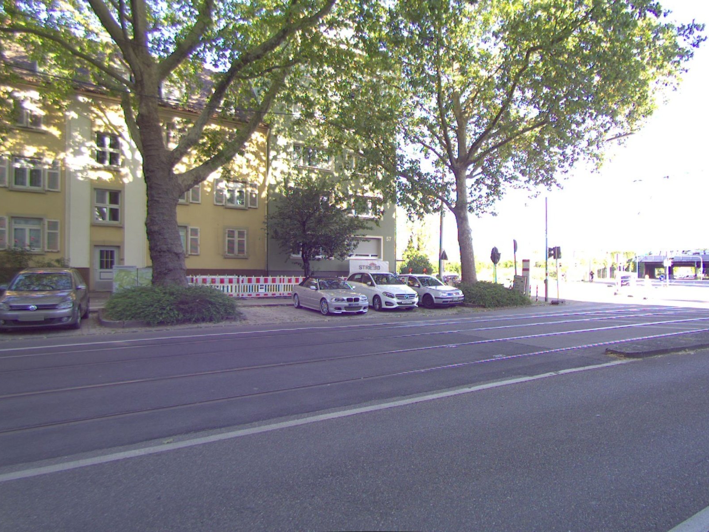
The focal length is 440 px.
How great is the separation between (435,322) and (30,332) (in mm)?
10303

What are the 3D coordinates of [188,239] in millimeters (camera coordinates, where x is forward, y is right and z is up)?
(25970, -9623, 1486)

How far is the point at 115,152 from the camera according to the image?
24167 mm

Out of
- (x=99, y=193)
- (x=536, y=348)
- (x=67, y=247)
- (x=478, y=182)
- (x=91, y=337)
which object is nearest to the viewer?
(x=536, y=348)

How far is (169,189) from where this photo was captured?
14.6 m

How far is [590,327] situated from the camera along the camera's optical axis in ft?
35.3

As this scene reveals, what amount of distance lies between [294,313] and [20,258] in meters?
15.5

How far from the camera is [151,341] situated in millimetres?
8959

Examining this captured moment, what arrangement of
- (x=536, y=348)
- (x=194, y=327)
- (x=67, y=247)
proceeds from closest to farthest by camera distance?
(x=536, y=348)
(x=194, y=327)
(x=67, y=247)

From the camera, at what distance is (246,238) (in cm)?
2775

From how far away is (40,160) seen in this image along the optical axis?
22.6m

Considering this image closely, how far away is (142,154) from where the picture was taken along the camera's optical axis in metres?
14.3

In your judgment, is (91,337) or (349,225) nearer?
(91,337)

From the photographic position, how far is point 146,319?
499 inches

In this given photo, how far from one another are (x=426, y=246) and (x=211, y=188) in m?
44.5

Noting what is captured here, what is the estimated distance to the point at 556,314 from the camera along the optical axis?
14249 mm

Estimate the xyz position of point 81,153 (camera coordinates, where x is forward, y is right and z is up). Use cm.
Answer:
(2326, -1405, 556)

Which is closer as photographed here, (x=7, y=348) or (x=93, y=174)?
(x=7, y=348)

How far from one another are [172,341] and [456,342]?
5670 mm

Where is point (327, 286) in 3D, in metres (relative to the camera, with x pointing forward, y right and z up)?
(16.63, -1.00, -0.75)

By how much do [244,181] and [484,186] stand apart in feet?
48.6

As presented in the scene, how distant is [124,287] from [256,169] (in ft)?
50.8

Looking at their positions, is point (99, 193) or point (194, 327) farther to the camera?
point (99, 193)
